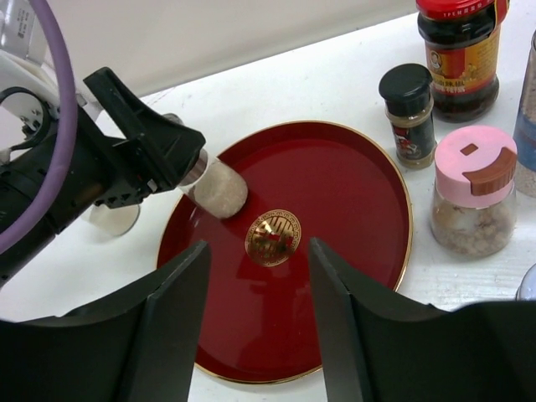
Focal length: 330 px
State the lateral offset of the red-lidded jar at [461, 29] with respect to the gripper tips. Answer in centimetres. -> Probably 15.9 cm right.
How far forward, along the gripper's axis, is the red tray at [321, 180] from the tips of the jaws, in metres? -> Around 0.187 m to go.
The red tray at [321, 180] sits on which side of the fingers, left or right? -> Right, no doubt.
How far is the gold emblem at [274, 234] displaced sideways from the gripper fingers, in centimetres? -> 1.1 cm right or so.
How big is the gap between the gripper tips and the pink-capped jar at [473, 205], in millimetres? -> Approximately 162 mm.
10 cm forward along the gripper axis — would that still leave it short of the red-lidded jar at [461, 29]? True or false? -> true
